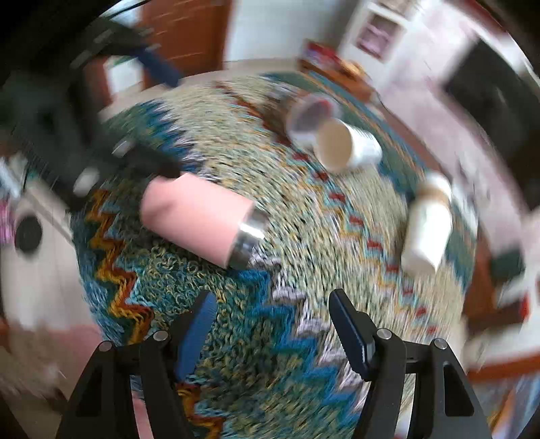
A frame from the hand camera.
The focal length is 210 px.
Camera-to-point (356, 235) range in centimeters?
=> 24.1
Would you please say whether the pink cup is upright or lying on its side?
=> Lying on its side
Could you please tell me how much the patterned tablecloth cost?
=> I can't tell the tablecloth's price from the photo.
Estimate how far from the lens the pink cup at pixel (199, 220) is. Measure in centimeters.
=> 14.8
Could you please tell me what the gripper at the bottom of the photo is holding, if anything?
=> Nothing
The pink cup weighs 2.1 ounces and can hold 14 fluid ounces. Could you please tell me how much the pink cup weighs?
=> 2.1 ounces
